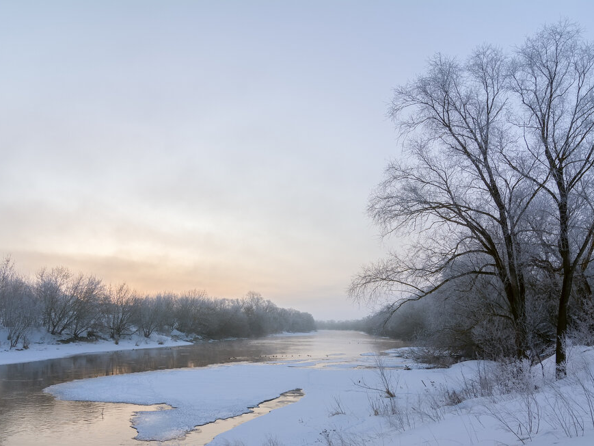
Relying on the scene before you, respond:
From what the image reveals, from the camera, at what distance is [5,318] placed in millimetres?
47191

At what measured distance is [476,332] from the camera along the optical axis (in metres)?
19.6

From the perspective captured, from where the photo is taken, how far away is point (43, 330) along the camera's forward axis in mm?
56071

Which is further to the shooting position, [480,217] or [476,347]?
[476,347]

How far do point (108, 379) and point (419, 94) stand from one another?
22.7m

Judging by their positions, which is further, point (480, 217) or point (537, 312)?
point (537, 312)

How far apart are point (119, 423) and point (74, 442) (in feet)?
7.73

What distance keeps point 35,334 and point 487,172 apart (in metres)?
58.5

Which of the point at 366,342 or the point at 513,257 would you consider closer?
the point at 513,257

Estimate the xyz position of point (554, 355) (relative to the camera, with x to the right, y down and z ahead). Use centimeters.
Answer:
(755, 388, 1272)

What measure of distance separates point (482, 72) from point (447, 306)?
1157 cm

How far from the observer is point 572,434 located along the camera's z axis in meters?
4.94

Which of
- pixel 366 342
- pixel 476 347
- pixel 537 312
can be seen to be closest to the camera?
pixel 537 312

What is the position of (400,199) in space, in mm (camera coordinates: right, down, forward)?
(3210, -735, 13404)

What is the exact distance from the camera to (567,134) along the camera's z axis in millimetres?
12028

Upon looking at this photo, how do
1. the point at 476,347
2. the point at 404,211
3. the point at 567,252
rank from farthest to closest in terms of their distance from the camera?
the point at 476,347, the point at 404,211, the point at 567,252

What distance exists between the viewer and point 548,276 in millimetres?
14498

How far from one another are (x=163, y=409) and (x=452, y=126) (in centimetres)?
1486

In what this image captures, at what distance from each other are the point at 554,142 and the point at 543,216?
2199 millimetres

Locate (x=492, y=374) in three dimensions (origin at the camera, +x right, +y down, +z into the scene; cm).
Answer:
(593, 460, 1313)

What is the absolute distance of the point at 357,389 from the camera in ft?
59.0

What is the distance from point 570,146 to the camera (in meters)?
12.0

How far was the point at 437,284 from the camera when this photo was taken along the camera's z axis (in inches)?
602
